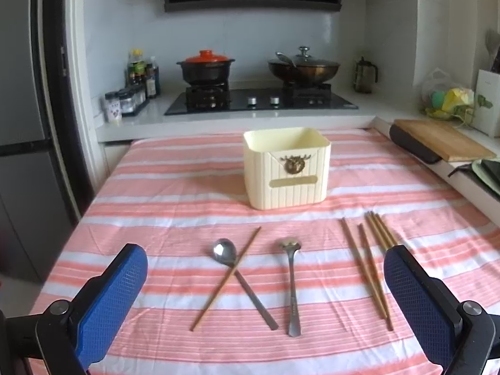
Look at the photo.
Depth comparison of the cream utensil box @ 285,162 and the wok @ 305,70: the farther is the wok.
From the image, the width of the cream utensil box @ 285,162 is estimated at 16.5cm.
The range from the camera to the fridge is 85.8cm.
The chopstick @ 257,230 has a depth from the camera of 50.1cm.
